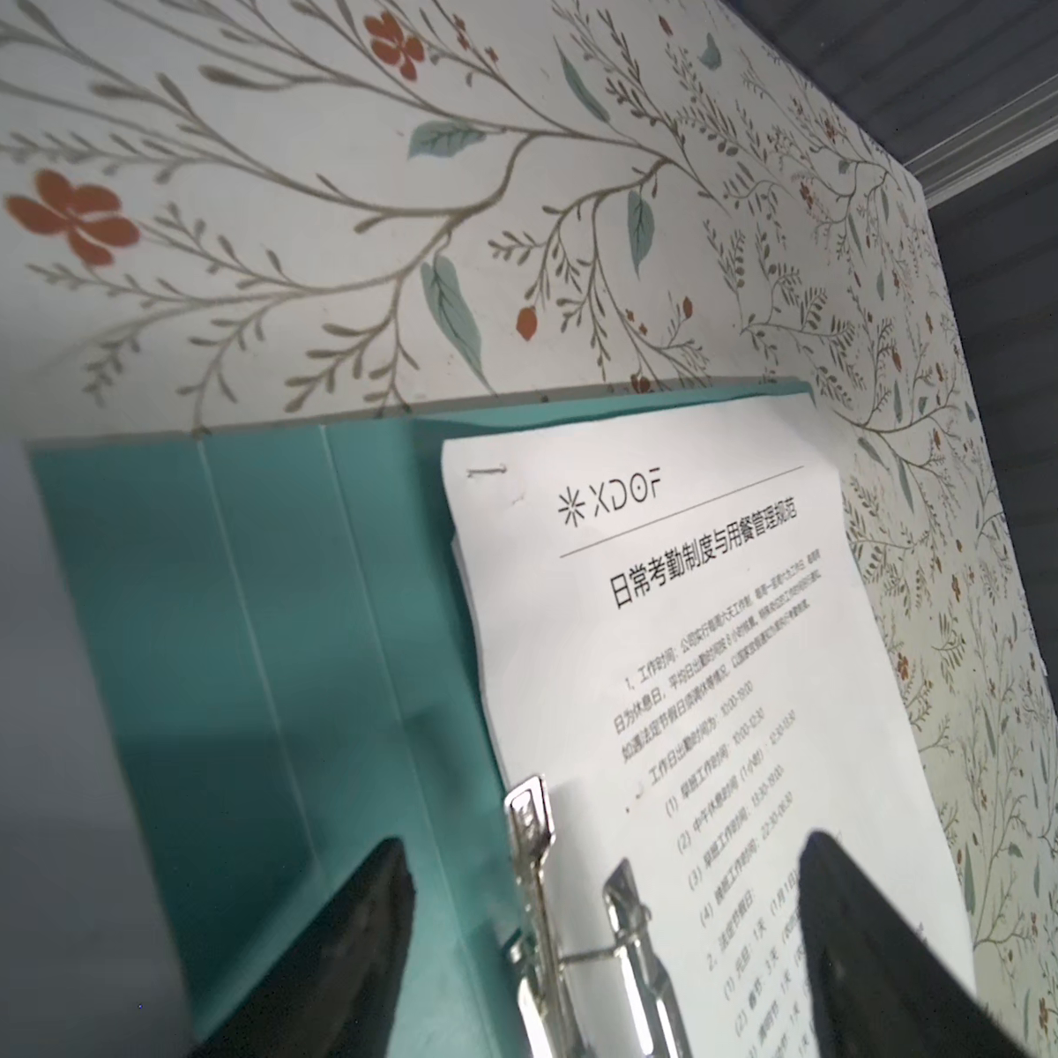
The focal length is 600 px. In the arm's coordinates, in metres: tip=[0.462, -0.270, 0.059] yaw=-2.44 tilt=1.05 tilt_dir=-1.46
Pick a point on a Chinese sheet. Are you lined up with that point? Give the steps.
Chinese sheet: at (687, 674)
Going straight down, the gripper lands at: (465, 849)
Error right in the image: about 0.073 m
Error up in the image: about 0.038 m
Image right, in the arm's axes = (cos(yaw), sin(yaw)) = (cos(-2.44), sin(-2.44)) = (-0.764, -0.645)
Image up, in the arm's axes = (-sin(yaw), cos(yaw)) = (0.645, -0.764)
Move = error right * image right + error up * image up = 0.073 * (-0.764, -0.645) + 0.038 * (0.645, -0.764) = (-0.031, -0.076) m
Goal = tip + move = (0.462, -0.270) + (-0.031, -0.076) = (0.431, -0.346) m
Length of the move = sqrt((-0.031)^2 + (-0.076)^2) = 0.082 m
Lined up (within 0.02 m)? 0.082 >= 0.02, so no
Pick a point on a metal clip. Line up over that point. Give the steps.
Metal clip: at (540, 964)
Going straight down, the gripper lands at: (465, 849)
Error right in the image: about 0.020 m
Error up in the image: about -0.022 m
Image right, in the arm's axes = (cos(yaw), sin(yaw)) = (cos(-2.44), sin(-2.44)) = (-0.764, -0.645)
Image up, in the arm's axes = (-sin(yaw), cos(yaw)) = (0.645, -0.764)
Move = error right * image right + error up * image up = 0.020 * (-0.764, -0.645) + (-0.022) * (0.645, -0.764) = (-0.029, 0.004) m
Goal = tip + move = (0.462, -0.270) + (-0.029, 0.004) = (0.433, -0.266) m
Length of the move = sqrt((-0.029)^2 + 0.004^2) = 0.029 m
Already lined up (within 0.02 m)? 0.029 >= 0.02, so no
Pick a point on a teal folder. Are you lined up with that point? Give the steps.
Teal folder: at (258, 563)
Going straight down, the gripper lands at: (465, 849)
Error right in the image: about -0.046 m
Error up in the image: about 0.047 m
Image right, in the arm's axes = (cos(yaw), sin(yaw)) = (cos(-2.44), sin(-2.44)) = (-0.764, -0.645)
Image up, in the arm's axes = (-sin(yaw), cos(yaw)) = (0.645, -0.764)
Move = error right * image right + error up * image up = -0.046 * (-0.764, -0.645) + 0.047 * (0.645, -0.764) = (0.065, -0.006) m
Goal = tip + move = (0.462, -0.270) + (0.065, -0.006) = (0.527, -0.276) m
Length of the move = sqrt(0.065^2 + (-0.006)^2) = 0.065 m
Lined up (within 0.02 m)? 0.065 >= 0.02, so no
